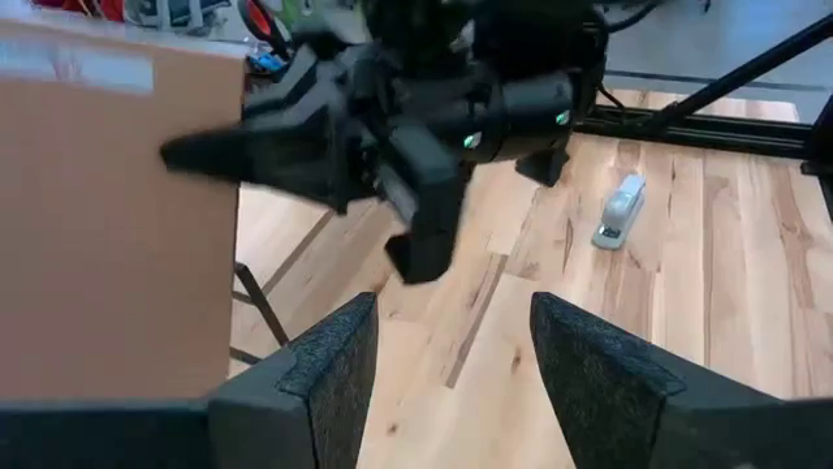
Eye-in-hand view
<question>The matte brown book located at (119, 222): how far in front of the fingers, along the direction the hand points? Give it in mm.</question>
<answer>~76 millimeters.</answer>
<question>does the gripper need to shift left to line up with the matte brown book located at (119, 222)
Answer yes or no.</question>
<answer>Yes.</answer>
